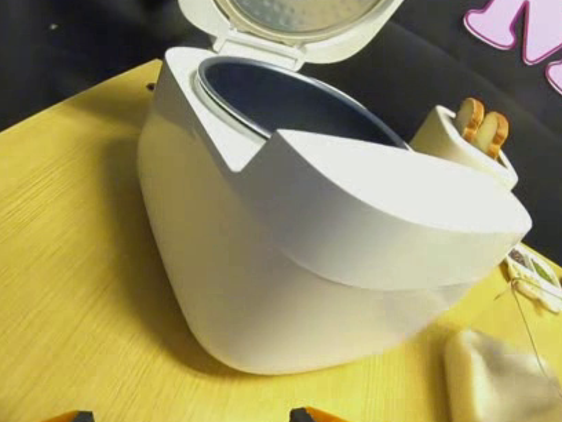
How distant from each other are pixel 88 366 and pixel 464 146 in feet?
1.613

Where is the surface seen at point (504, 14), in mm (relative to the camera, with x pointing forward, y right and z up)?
(679, 446, 409)

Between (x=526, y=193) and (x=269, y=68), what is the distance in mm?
706

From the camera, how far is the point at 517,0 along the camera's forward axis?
658 mm

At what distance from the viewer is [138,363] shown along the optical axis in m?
0.274

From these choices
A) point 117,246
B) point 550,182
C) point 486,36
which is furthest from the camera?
point 550,182

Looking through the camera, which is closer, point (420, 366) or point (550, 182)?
point (420, 366)

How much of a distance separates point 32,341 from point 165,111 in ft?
0.727

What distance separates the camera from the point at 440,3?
27.09 inches

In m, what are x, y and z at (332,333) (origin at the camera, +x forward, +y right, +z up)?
(0.255, 0.033, -0.082)

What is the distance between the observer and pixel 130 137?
1.671 ft

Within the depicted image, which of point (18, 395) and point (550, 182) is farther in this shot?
point (550, 182)

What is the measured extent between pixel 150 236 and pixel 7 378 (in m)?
0.199

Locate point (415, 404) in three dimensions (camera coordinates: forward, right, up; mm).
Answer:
(355, 131, -195)

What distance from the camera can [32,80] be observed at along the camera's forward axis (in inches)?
29.50

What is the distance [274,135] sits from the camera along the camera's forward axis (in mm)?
208

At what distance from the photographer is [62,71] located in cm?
77.3

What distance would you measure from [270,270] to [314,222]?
0.138 ft

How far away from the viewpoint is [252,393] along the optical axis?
0.296m

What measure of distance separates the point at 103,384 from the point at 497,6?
88.3 centimetres

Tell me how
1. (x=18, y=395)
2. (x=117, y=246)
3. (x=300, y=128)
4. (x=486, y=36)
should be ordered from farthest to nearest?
(x=486, y=36), (x=300, y=128), (x=117, y=246), (x=18, y=395)

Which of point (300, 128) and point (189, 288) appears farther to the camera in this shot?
point (300, 128)

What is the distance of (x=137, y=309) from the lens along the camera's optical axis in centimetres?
31.1
